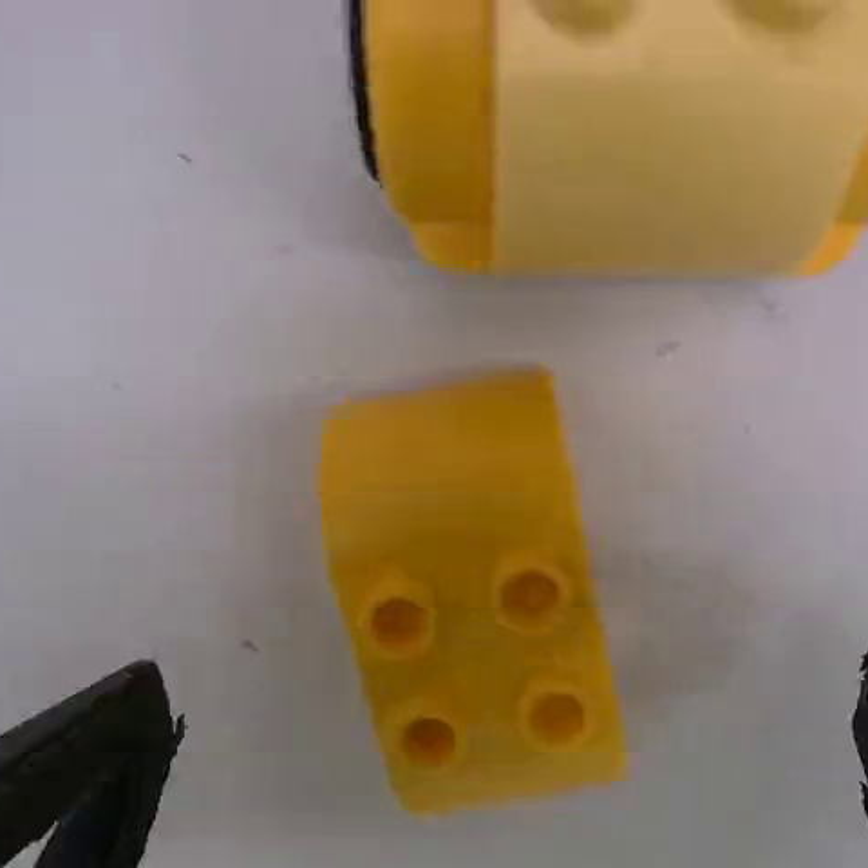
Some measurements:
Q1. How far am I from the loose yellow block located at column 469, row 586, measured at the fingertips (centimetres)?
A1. That's about 1.9 cm.

